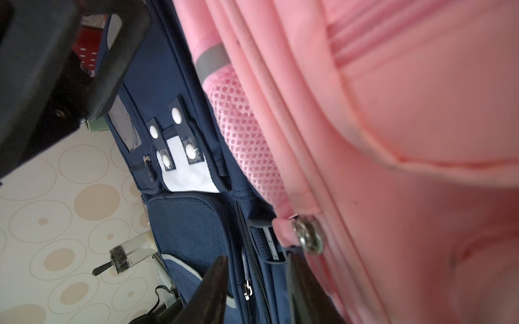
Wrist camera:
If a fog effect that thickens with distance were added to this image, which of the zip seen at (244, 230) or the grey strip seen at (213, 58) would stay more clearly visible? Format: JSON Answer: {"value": "the grey strip"}
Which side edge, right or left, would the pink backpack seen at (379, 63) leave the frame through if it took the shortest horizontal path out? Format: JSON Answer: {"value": "right"}
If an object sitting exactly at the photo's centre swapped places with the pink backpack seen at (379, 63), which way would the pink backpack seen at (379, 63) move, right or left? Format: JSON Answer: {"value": "left"}
